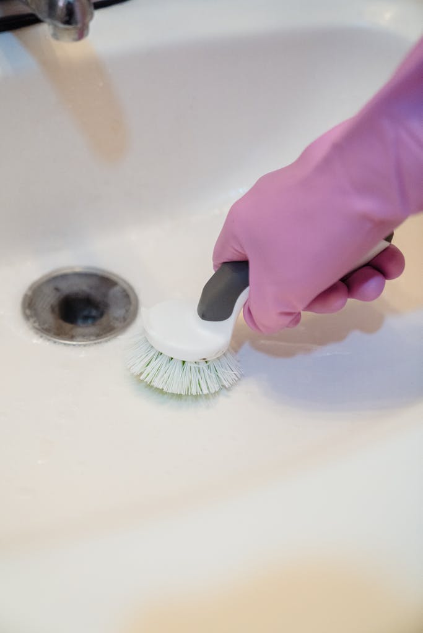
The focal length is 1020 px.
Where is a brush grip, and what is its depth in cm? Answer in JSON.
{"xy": [237, 282], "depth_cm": 55.4}
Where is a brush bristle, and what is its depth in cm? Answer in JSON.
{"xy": [183, 371], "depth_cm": 58.3}
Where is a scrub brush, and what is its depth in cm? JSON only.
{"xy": [197, 334], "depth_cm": 56.8}
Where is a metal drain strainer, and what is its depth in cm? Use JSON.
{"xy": [79, 306], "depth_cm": 65.5}
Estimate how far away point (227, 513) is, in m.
0.426
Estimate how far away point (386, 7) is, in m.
0.692
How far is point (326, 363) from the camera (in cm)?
60.9
